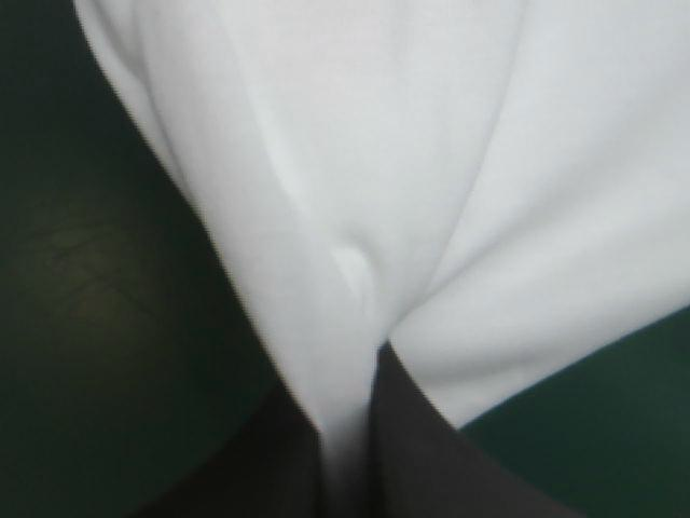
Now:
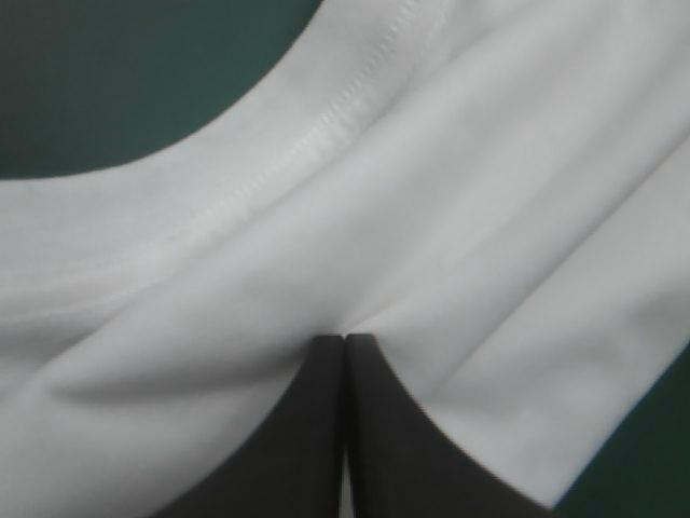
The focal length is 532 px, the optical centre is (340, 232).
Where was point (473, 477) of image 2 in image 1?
on the gripper
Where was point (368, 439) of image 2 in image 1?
on the gripper
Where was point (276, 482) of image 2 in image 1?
on the gripper
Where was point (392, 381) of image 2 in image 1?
on the gripper
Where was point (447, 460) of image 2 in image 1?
on the gripper
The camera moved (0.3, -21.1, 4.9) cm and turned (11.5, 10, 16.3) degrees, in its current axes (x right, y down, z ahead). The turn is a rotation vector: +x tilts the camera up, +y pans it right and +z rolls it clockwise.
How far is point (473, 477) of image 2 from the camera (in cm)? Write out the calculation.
Match in image 1: it moves with the camera, so can't triangulate
Depth ≈ 6.6 cm
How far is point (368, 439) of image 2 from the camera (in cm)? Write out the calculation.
Match in image 1: it moves with the camera, so can't triangulate
Depth ≈ 7.7 cm
